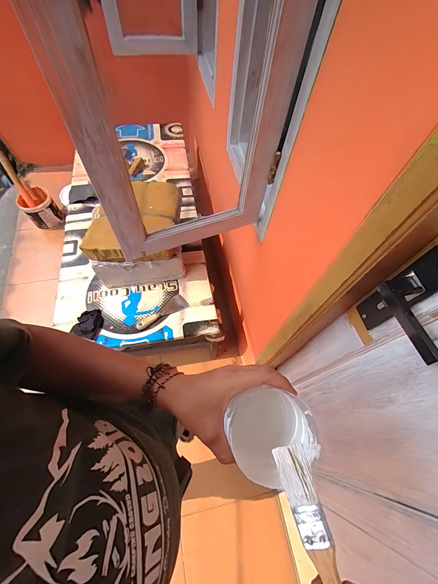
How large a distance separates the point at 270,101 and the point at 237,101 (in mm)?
465

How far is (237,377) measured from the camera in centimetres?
28.7

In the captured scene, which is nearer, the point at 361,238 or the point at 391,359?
the point at 361,238

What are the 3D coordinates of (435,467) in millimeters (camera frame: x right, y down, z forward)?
(334, 271, 402)

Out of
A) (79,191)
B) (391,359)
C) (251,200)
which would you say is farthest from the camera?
(79,191)

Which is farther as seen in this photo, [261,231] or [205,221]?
[261,231]

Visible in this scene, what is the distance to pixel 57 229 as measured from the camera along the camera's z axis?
169.6 centimetres

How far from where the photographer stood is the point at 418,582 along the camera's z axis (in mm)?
471

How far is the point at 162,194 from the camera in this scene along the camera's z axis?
3.197 feet

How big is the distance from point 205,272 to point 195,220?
0.392 m

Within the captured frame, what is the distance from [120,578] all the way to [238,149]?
109.5 centimetres

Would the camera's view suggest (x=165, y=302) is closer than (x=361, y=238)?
No

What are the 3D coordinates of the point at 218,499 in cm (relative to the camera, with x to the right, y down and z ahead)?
(-0.1, 84.4, 105.6)

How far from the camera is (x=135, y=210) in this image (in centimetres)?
56.5

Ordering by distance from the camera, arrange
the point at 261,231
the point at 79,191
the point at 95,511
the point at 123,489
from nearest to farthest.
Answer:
the point at 95,511
the point at 123,489
the point at 261,231
the point at 79,191

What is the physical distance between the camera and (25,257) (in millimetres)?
1566

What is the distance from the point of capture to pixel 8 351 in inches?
9.20

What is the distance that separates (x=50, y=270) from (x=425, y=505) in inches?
71.23

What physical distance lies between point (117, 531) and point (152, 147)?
158.9 centimetres

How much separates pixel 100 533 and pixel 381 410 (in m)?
0.500

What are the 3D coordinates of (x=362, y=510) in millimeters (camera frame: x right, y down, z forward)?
(335, 511, 608)

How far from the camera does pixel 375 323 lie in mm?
477

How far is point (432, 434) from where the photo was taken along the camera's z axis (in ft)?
1.298
